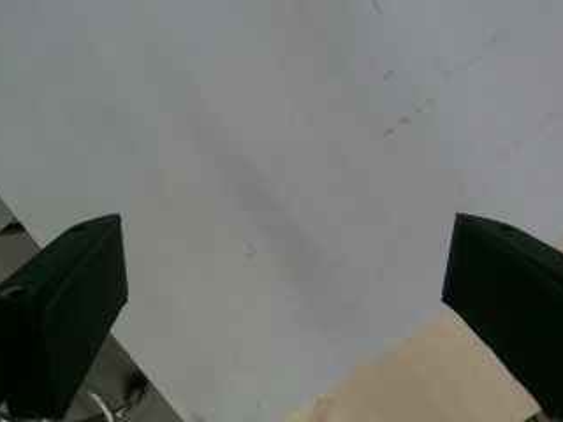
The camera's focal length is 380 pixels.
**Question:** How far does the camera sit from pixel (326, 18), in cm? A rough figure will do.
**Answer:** 21

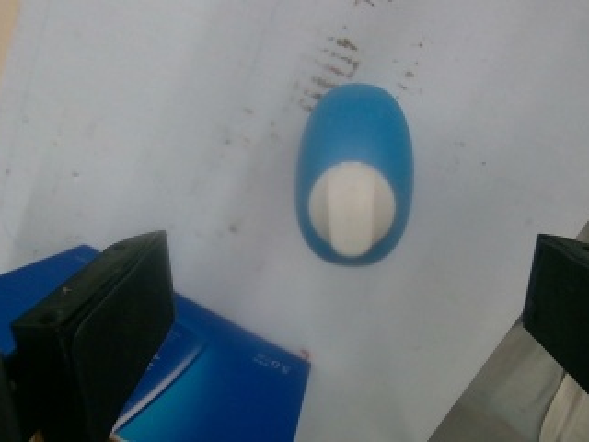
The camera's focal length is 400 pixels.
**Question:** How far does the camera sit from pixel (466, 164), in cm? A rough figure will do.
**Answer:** 32

